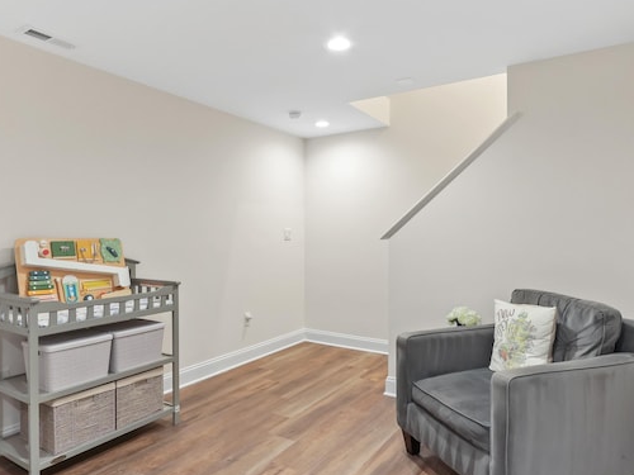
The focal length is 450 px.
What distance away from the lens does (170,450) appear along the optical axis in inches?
98.2

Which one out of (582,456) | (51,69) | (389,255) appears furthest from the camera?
(389,255)

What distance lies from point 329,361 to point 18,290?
2.67m

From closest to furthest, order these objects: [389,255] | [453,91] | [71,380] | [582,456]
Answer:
[582,456]
[71,380]
[389,255]
[453,91]

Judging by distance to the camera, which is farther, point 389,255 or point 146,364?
point 389,255

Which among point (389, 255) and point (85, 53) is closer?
point (85, 53)

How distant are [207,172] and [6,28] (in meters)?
1.69

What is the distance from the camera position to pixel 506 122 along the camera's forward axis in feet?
9.90

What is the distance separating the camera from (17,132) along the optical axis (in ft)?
8.31

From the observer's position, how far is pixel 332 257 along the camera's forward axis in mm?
4864

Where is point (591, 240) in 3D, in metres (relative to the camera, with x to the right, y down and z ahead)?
(1.63, 0.02, 2.71)

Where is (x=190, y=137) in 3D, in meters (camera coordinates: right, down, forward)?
(-1.02, -0.81, 3.64)

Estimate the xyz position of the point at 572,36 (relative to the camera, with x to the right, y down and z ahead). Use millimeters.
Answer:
(1422, -1122, 2558)

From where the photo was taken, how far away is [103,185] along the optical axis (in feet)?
9.80

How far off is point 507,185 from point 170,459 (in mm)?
2614

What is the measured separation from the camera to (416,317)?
10.6 ft

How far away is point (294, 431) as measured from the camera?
2.75 meters

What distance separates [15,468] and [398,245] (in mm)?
2654

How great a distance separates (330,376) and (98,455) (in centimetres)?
188

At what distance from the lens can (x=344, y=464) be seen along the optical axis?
2354 mm

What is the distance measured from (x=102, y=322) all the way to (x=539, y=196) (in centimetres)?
271

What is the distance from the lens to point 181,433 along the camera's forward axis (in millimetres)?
2702

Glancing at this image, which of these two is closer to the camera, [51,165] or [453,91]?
[51,165]
